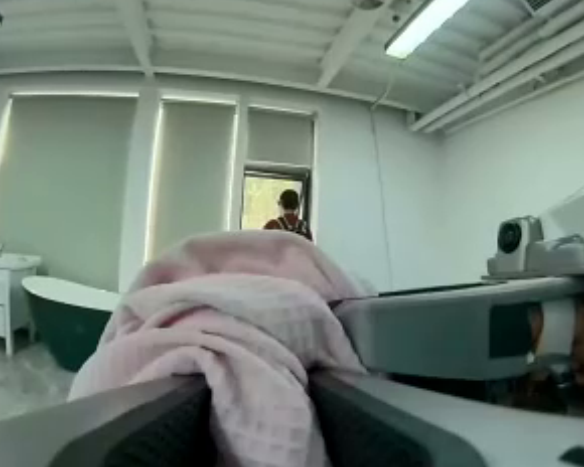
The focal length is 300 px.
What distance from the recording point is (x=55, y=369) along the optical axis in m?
1.853

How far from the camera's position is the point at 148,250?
2.775 m

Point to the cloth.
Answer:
[254,463]

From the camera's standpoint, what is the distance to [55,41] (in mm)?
2078

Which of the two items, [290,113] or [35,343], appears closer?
[35,343]

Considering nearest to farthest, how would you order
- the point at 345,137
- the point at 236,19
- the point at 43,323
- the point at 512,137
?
the point at 43,323 → the point at 236,19 → the point at 512,137 → the point at 345,137

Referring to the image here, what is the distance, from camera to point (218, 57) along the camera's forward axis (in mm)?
2586

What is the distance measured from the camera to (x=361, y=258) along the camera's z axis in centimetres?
317.9

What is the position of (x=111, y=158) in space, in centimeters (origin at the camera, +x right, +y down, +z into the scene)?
(-177.2, -75.2, 264.1)

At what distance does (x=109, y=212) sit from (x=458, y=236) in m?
3.644

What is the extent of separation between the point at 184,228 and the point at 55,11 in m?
2.300

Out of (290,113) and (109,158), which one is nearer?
(109,158)

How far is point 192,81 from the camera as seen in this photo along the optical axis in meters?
2.790

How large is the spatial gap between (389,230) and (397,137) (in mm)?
1065

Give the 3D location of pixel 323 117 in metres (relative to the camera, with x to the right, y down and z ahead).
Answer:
(0.347, -1.239, 3.137)

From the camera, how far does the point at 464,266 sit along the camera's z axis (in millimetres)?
3081

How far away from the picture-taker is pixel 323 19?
211.2 cm

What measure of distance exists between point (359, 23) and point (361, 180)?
1.605m
